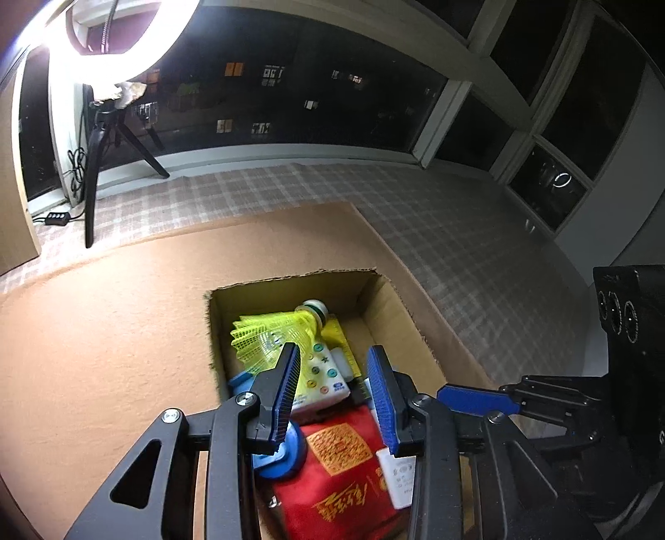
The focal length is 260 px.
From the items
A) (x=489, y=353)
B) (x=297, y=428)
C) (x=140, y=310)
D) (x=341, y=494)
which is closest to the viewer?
(x=341, y=494)

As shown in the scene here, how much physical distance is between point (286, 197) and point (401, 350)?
0.982ft

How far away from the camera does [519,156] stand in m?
0.945

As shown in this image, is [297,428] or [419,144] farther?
[419,144]

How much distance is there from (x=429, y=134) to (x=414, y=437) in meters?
0.810

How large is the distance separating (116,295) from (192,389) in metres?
0.141

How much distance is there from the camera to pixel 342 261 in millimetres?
335

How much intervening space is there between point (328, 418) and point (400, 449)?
0.131m

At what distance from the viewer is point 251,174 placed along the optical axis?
1.365 feet

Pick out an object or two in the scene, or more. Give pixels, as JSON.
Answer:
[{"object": "tan mat", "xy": [104, 332]}]

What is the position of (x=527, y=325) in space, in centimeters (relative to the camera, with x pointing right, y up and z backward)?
(38.0, -8.3, -39.2)

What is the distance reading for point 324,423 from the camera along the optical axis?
0.170 meters

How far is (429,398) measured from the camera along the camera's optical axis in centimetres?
7.8

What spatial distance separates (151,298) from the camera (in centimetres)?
22.2

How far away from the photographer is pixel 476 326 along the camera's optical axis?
0.342 metres

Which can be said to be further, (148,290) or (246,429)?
(148,290)

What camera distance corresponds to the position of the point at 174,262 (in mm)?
257

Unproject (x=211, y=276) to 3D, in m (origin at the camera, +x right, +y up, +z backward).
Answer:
(-0.136, 0.007, -0.263)
